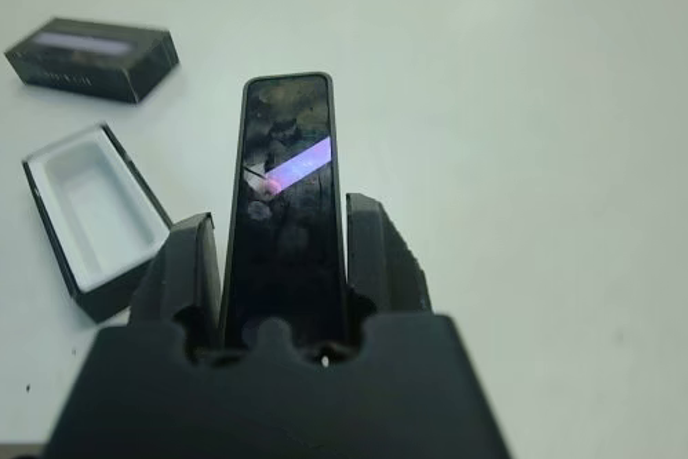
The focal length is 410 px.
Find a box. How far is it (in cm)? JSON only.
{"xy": [119, 62], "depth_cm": 26.3}
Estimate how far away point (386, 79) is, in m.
0.262
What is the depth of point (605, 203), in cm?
18.8
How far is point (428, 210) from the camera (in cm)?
19.6
